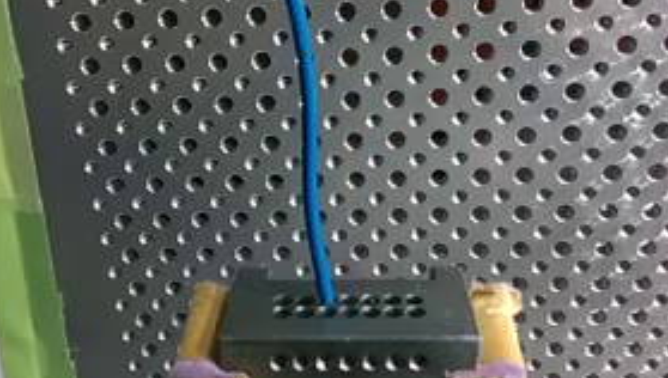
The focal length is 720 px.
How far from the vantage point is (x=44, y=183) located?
36.1cm

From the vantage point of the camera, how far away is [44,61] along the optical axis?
33.2cm

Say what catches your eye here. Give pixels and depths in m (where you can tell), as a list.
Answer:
- perforated table (609, 137): 0.327 m
- black connector (345, 328)
- blue cable (310, 137)

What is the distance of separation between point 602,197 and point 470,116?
76mm

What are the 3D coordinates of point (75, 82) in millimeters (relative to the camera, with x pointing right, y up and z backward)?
(-120, 49, -338)

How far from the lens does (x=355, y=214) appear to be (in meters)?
0.36

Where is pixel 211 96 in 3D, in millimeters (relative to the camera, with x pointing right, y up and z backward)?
(-56, 42, -334)

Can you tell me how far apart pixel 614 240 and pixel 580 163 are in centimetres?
4.6

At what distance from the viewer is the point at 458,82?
32.4 centimetres

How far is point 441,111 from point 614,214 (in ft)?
0.33

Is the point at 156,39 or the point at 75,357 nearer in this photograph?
the point at 156,39

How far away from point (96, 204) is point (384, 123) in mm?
151

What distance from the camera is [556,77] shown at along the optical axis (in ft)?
1.04

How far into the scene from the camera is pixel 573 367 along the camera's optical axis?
0.38m

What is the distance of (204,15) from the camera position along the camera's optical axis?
317 mm

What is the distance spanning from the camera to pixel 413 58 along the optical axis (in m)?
0.32

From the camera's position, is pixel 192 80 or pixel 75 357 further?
pixel 75 357
